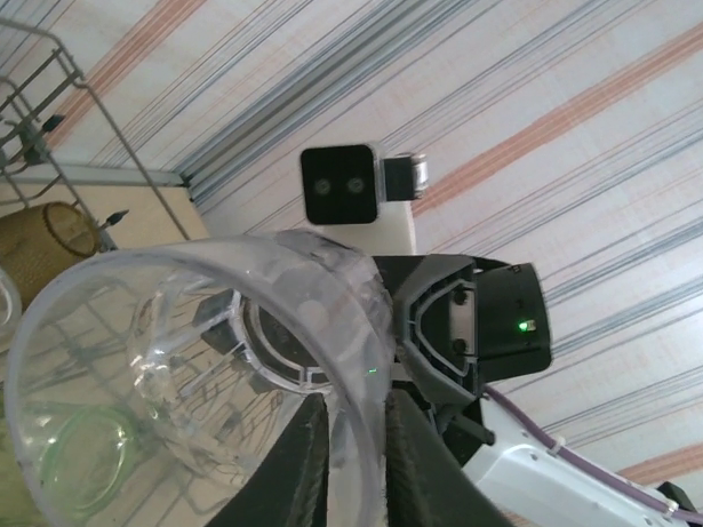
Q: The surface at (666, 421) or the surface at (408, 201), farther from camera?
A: surface at (666, 421)
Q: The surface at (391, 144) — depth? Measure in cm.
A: 70.9
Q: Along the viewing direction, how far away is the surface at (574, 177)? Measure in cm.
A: 64.4
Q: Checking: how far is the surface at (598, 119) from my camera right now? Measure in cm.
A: 62.4
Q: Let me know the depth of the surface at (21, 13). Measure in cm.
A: 35.8
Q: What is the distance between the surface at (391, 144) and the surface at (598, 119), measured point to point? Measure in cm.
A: 29.8
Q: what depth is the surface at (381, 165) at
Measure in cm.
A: 22.9
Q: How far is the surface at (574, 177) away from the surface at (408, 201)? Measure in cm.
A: 50.6
